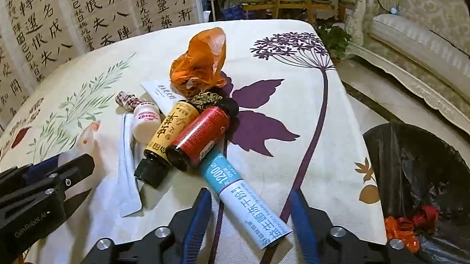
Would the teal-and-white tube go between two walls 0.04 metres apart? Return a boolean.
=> True
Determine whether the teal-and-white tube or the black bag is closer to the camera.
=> The teal-and-white tube
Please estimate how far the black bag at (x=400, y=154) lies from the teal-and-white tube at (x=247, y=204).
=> About 0.295 metres
